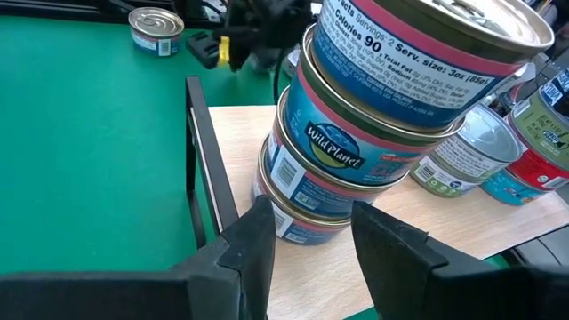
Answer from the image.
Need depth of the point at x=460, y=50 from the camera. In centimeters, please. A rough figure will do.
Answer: 8 centimeters, roughly.
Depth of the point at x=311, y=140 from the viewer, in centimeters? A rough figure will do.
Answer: Around 13 centimeters.
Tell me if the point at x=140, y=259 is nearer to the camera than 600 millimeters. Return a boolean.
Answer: true
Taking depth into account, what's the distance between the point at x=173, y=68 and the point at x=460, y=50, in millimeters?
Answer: Straight line: 499 millimeters.
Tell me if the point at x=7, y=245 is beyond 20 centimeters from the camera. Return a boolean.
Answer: true
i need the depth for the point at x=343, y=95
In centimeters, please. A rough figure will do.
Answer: Maybe 11 centimeters.
